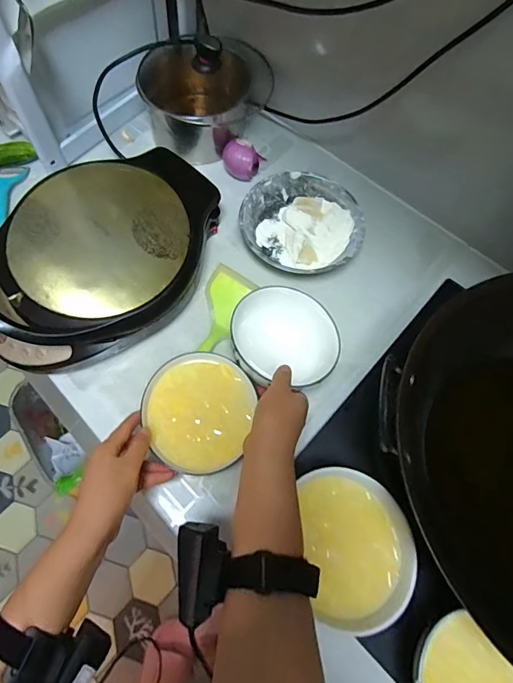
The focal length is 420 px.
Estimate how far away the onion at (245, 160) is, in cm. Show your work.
Edges: (222, 150), (258, 171)
Actual size ≈ 7.2 cm
Size in the image = sqrt((258 - 222)^2 + (171 - 150)^2) = 42 px
Depth = focal length * actual size / size in the image = 420 * 7.2 / 42 = 72.0 cm
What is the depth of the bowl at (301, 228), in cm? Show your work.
Edges: (238, 222), (364, 222)
Actual size ≈ 19.7 cm
Size in the image = 364 - 238 = 126 px
Depth = focal length * actual size / size in the image = 420 * 19.7 / 126 = 65.7 cm
